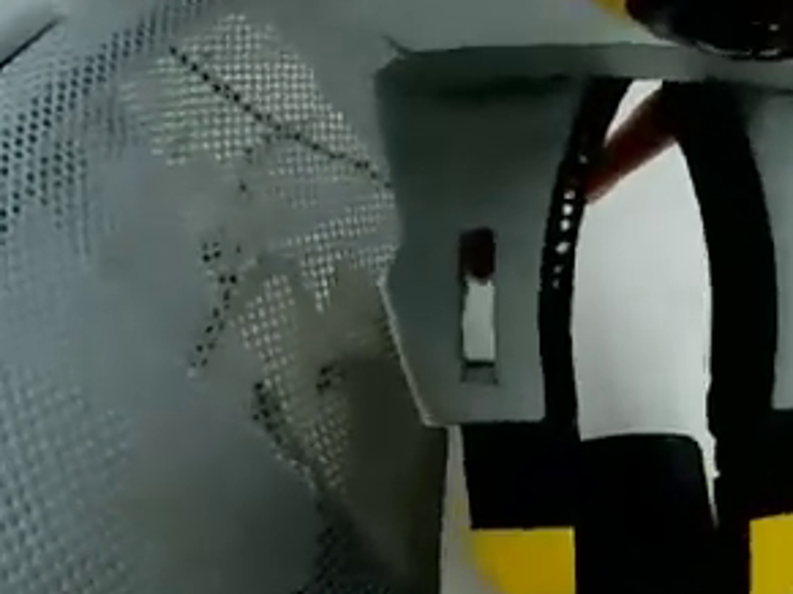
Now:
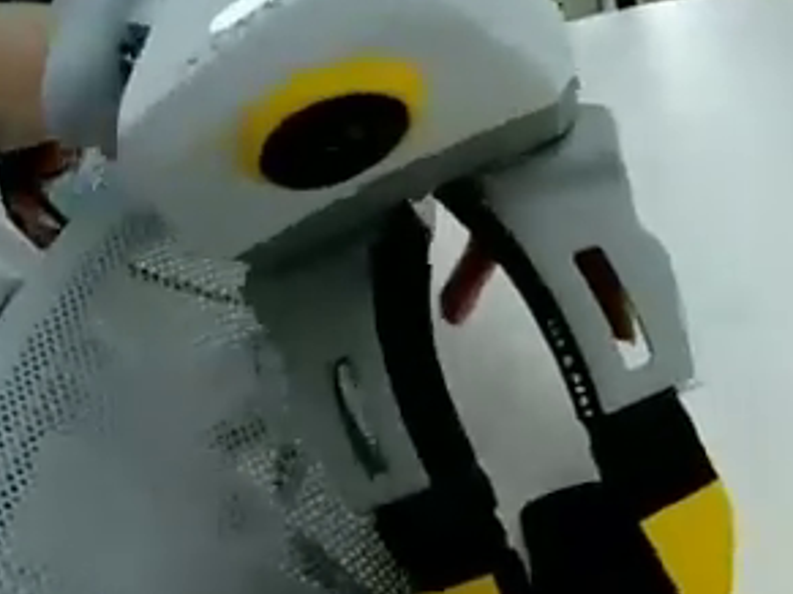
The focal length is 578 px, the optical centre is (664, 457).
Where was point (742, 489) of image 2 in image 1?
out of view
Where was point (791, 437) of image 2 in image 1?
out of view
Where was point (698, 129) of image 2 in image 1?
out of view
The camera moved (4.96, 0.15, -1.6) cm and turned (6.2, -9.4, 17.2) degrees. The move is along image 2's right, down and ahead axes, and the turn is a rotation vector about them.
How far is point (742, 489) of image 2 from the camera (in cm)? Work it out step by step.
In image 1: out of view, so can't triangulate
Estimated depth ≈ 18.7 cm
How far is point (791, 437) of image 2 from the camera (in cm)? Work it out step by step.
In image 1: out of view, so can't triangulate
Estimated depth ≈ 19.4 cm
